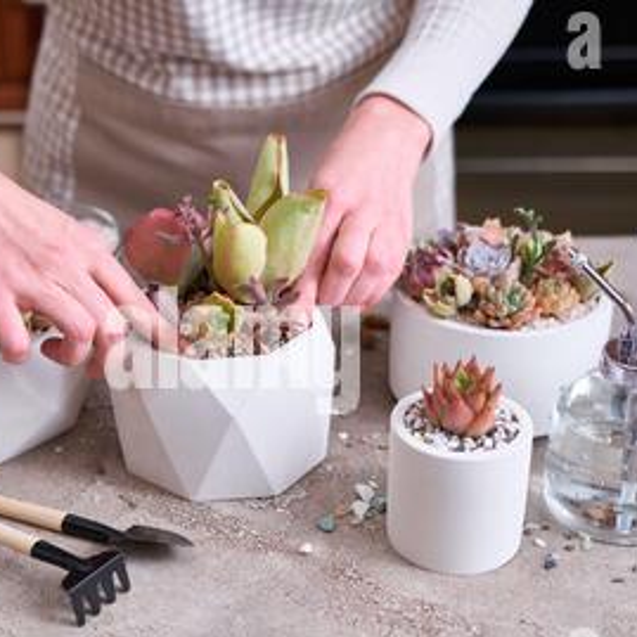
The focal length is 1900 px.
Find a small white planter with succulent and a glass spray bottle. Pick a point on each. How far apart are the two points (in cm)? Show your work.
Small white planter with succulent: at (230, 344), depth ≈ 106.9 cm
Glass spray bottle: at (628, 427), depth ≈ 105.7 cm
Difference across the image ≈ 22.6 cm
Depth difference = 106.9 − 105.7 = 1.2 cm
Distance = √(difference across the image² + depth difference²) = √(22.6² + 1.2²) = 22.6 cm
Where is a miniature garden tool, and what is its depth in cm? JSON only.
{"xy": [31, 512], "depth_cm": 107.1}
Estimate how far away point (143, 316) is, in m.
1.07
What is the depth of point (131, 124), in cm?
139.4
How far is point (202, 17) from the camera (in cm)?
130.1
